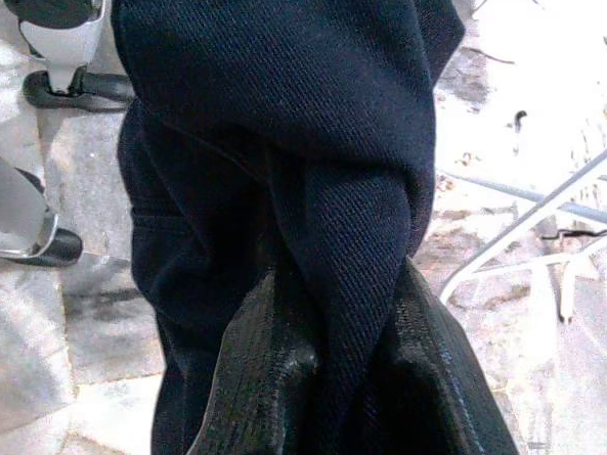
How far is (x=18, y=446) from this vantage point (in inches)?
26.30

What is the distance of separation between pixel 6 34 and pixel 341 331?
92.4 cm

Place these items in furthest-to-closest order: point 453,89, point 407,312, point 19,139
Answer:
point 453,89 > point 19,139 > point 407,312

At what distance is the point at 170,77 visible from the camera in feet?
0.232

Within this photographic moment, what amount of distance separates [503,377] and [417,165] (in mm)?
1151

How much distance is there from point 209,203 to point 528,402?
1.212 m

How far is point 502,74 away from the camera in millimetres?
1159

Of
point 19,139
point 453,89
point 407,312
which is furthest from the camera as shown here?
point 453,89

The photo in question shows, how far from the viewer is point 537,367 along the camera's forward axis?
109.0 cm

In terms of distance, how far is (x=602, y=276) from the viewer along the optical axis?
1.218 metres

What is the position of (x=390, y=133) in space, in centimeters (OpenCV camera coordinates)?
(1.4, -1.5, 6.8)

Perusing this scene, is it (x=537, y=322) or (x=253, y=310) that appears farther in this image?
(x=537, y=322)

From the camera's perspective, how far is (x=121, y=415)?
718 millimetres

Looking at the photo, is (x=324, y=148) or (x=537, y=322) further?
(x=537, y=322)

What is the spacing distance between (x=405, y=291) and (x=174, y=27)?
5.7cm

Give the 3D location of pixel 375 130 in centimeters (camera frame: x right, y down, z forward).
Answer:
(1.1, -1.6, 6.7)

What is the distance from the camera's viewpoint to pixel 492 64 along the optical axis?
1.150m

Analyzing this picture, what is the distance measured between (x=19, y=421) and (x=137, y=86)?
0.810 m

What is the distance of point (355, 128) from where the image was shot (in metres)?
0.065

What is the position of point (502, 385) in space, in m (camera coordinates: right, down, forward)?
(0.493, 0.394, 1.041)

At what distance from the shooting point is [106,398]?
0.714 m

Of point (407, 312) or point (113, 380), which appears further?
point (113, 380)

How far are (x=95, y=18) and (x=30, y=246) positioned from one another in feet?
0.897
